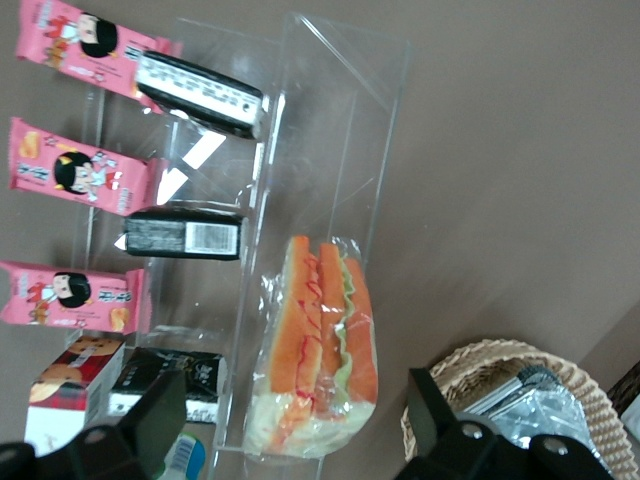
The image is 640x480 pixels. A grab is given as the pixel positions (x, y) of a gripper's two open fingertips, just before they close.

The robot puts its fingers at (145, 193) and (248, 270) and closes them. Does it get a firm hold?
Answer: No

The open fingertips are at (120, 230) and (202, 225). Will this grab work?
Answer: No

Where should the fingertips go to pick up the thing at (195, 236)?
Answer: [[193, 265], [198, 193]]

